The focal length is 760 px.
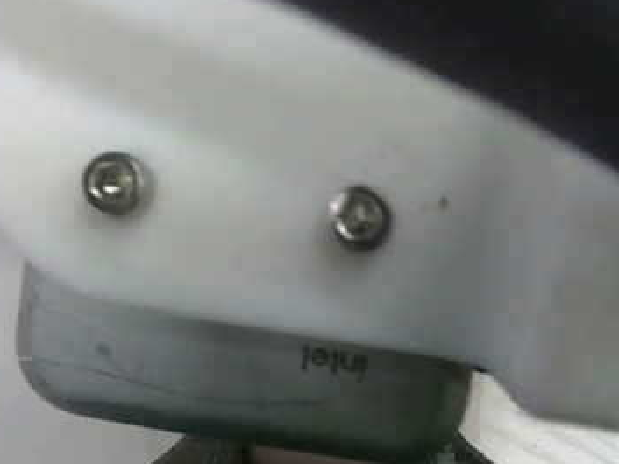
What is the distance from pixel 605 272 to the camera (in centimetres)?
4.9

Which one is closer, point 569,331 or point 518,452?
point 569,331

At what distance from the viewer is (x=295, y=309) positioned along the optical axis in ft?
0.19

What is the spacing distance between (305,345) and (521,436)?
0.17 m

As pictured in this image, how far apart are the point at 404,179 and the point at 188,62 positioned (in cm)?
1.9

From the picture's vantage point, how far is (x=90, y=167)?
59 mm

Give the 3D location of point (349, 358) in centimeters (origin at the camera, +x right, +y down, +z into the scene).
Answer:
(0.3, 1.1, 6.2)

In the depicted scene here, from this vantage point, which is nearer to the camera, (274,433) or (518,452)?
(274,433)

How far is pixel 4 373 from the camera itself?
23.4cm

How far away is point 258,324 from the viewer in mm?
60

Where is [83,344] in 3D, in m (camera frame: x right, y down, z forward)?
(-0.019, 0.010, 0.065)

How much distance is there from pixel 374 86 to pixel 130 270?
0.078ft

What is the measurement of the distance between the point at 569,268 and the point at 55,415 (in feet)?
0.68

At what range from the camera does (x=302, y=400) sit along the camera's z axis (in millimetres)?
63

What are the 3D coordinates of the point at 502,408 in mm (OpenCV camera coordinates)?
(57, 52, 218)

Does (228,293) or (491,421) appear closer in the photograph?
(228,293)

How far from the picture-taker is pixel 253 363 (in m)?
0.06

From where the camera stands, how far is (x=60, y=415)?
0.23m

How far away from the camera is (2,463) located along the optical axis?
222 millimetres
